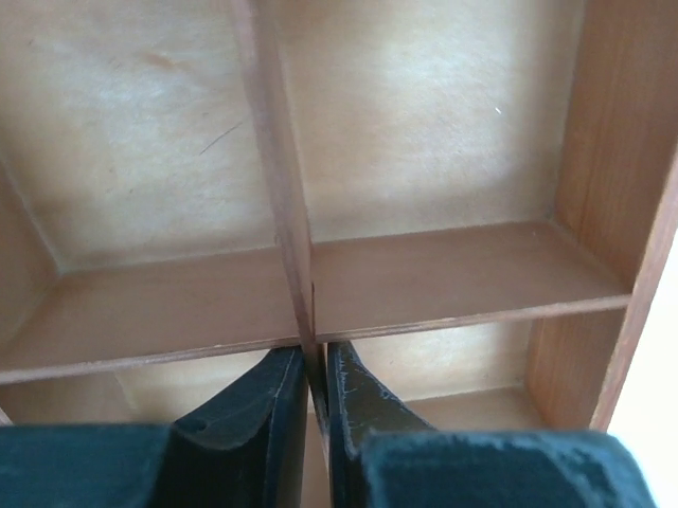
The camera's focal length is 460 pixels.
Prompt: In this picture, how far from the camera is the spot at pixel x=574, y=400? I need it in cm. Tell me briefly.
Response: Depth: 15.5 centimeters.

Prompt: Say whether the spot at pixel x=530, y=342 sits closer to the lens than the spot at pixel x=124, y=192 does. (yes/no)
Response: no

Prompt: From the camera's viewpoint, is the spot at pixel x=414, y=198 closer in than the spot at pixel x=420, y=346? (yes/no)
Response: yes

Prompt: Please tell me whether the spot at pixel x=179, y=224 or the spot at pixel x=631, y=34 is farther from the camera. Tell me briefly.
Response: The spot at pixel x=179, y=224, I'd say.

Prompt: Measure the straight-line distance from the spot at pixel x=420, y=346 to the spot at pixel x=414, y=198. I need it in cm. Tell me briefly.
Response: About 6.2 centimeters.

Prompt: Say how far the spot at pixel x=631, y=34 is from the spot at pixel x=530, y=342. I need it in cm. Answer in a sentence.
Response: It's about 11.3 centimeters.

Prompt: Please determine how far apart the spot at pixel x=574, y=400 and the spot at pixel x=179, y=224 are. I need it in cm. Tell me briefly.
Response: Somewhere around 14.4 centimeters.

